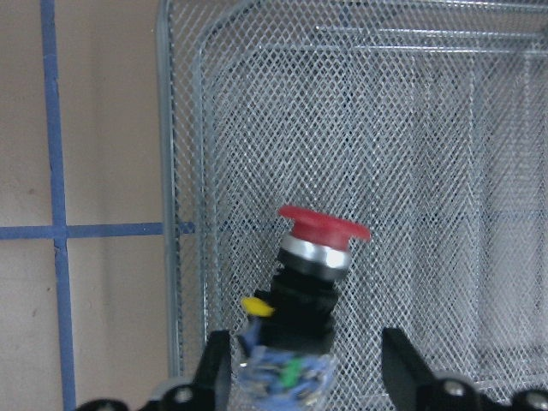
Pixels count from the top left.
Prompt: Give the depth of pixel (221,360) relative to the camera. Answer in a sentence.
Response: The estimated depth of pixel (221,360) from the camera is 13.0 cm.

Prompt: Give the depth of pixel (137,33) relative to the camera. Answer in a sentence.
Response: The estimated depth of pixel (137,33) from the camera is 31.1 cm.

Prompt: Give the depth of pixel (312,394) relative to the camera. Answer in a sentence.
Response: The estimated depth of pixel (312,394) from the camera is 20.5 cm.

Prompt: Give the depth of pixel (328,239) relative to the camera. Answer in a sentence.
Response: The estimated depth of pixel (328,239) from the camera is 21.1 cm.

